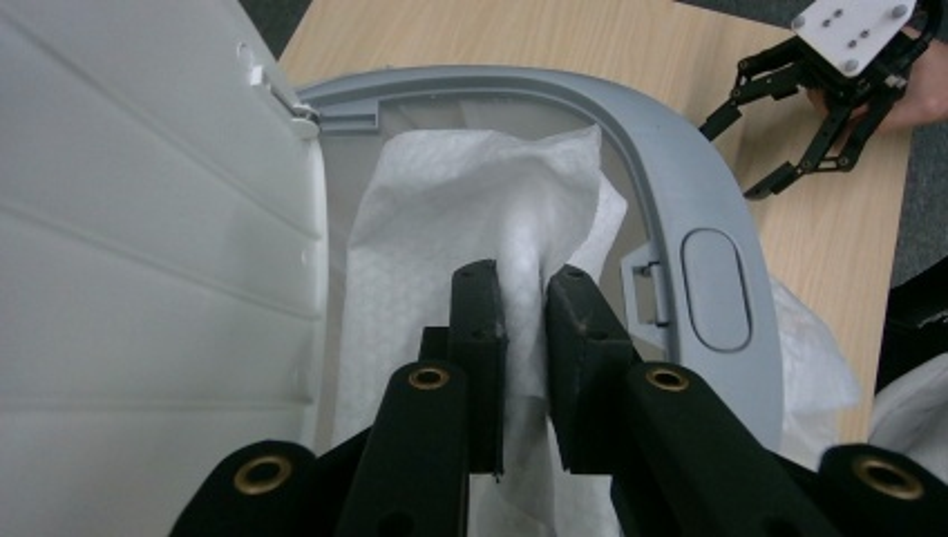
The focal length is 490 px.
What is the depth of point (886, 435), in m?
0.460
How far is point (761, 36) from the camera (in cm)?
47.5
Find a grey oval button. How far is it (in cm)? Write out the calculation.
Location: (709, 251)
Edge pixels: (707, 231), (724, 349)
Size in the image = sqrt((724 - 707)^2 + (349 - 231)^2) = 119 px
Actual size: about 4.0 cm
Distance from the camera = focal length * actual size / size in the image = 490 * 4.0 / 119 = 16.5 cm
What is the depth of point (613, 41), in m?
0.484
